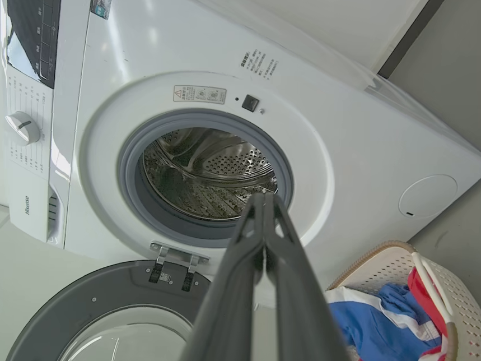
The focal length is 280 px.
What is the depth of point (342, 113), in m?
0.43
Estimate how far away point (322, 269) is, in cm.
67.0
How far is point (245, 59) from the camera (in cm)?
38.2
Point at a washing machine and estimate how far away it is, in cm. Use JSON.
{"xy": [186, 109], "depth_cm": 45.0}
